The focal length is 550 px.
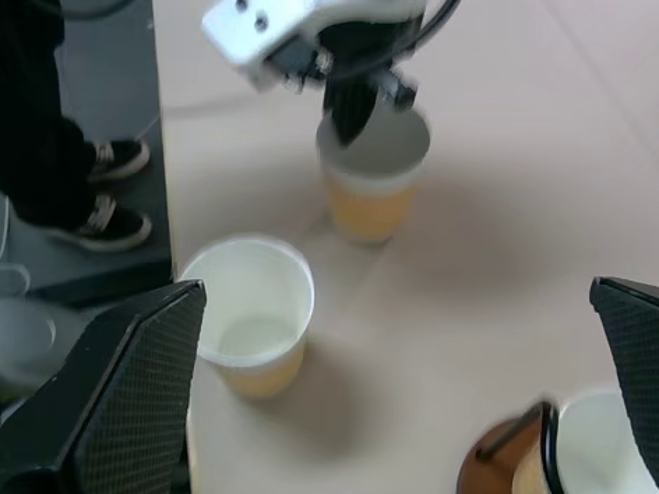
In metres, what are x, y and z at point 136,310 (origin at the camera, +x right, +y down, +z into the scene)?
(-0.028, 0.009, 0.081)

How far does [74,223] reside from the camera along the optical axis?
119.8cm

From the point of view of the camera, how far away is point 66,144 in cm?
111.7

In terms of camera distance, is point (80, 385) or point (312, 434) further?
point (312, 434)

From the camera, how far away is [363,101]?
308 mm

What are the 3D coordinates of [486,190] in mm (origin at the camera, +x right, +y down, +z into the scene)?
(118, -42, 411)

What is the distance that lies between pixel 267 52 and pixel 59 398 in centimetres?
20.4

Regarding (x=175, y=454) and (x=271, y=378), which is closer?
(x=175, y=454)

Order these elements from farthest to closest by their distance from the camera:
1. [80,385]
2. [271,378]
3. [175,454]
[271,378]
[175,454]
[80,385]

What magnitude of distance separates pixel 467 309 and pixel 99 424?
322mm

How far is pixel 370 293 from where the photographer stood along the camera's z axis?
36.8cm

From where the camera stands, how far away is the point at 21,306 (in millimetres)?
450

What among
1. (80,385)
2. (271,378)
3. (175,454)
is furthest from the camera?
(271,378)

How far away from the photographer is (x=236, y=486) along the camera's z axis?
30.6cm

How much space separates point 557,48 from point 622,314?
0.476 meters

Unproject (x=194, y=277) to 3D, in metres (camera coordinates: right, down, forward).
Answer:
(-0.070, 0.016, 0.288)

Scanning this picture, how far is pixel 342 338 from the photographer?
35.2 centimetres

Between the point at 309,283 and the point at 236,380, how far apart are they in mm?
66

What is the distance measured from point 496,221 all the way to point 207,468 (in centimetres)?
25.2

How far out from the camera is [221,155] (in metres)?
0.426

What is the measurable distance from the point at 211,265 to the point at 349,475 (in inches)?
5.55

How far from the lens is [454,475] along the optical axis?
1.015ft
